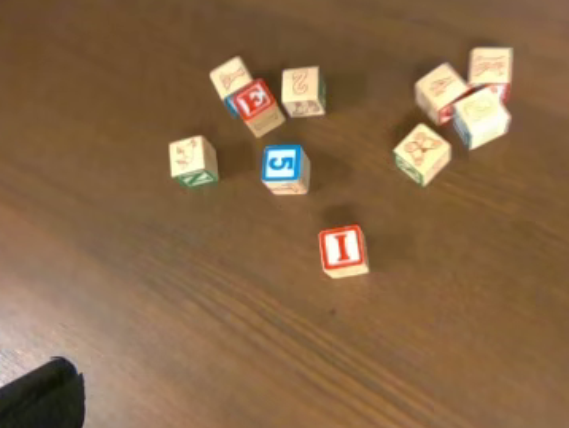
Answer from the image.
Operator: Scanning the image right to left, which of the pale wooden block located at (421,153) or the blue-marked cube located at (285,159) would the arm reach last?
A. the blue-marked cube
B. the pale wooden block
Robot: A.
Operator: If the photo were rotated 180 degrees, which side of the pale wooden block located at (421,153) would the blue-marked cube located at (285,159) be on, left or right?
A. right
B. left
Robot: A.
